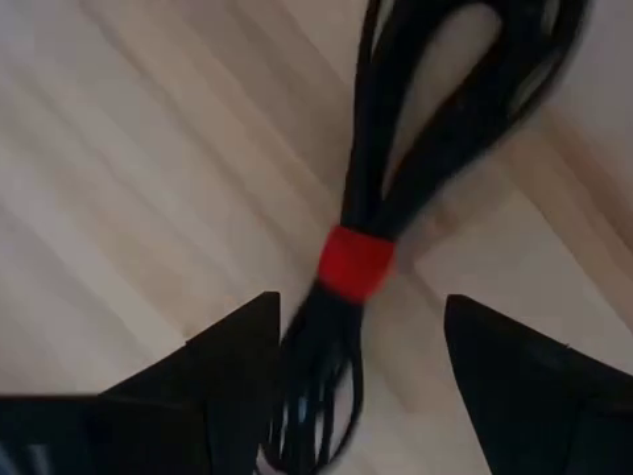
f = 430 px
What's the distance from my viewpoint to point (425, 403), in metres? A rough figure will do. approx. 0.16 metres
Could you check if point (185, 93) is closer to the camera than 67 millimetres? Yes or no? no
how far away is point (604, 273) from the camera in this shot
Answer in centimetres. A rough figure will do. approx. 12 centimetres
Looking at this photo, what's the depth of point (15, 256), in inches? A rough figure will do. approx. 7 inches
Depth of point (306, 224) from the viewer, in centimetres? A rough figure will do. approx. 15 centimetres
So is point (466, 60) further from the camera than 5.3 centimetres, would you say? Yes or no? yes
